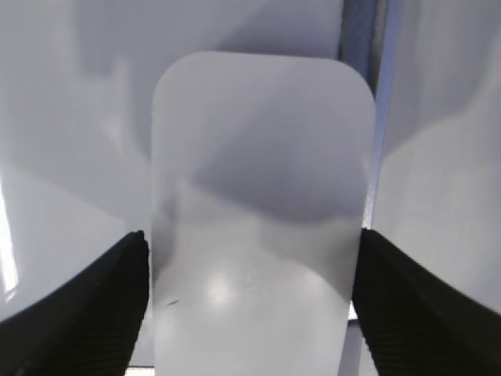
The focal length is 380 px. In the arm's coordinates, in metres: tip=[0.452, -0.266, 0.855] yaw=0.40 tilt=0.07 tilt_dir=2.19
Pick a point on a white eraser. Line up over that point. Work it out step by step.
White eraser: at (258, 195)
Spot straight below the gripper: (248, 254)
Offset right in the image ≈ 0.003 m
Offset up in the image ≈ 0.024 m
Image right, in the arm's axes = (cos(yaw), sin(yaw)) = (cos(0.40), sin(0.40)) = (0.921, 0.389)
Image up, in the arm's axes = (-sin(yaw), cos(yaw)) = (-0.389, 0.921)
Move = offset right × image right + offset up × image up = 0.003 × (0.921, 0.389) + 0.024 × (-0.389, 0.921) = (-0.007, 0.023) m
Goal = tip + move = (0.452, -0.266) + (-0.007, 0.023) = (0.445, -0.243) m
Distance to move = √((-0.007)² + 0.023²) = 0.024 m
Lined up already (within 0.02 m)? 0.024 ≥ 0.02, so no
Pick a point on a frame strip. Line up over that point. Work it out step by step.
Frame strip: at (364, 48)
Spot straight below the gripper: (248, 254)
Offset right in the image ≈ 0.038 m
Offset up in the image ≈ 0.061 m
Image right, in the arm's axes = (cos(yaw), sin(yaw)) = (cos(0.40), sin(0.40)) = (0.921, 0.389)
Image up, in the arm's axes = (-sin(yaw), cos(yaw)) = (-0.389, 0.921)
Move = offset right × image right + offset up × image up = 0.038 × (0.921, 0.389) + 0.061 × (-0.389, 0.921) = (0.011, 0.071) m
Goal = tip + move = (0.452, -0.266) + (0.011, 0.071) = (0.463, -0.195) m
Distance to move = √(0.011² + 0.071²) = 0.072 m
Lined up already (within 0.02 m)? 0.072 ≥ 0.02, so no
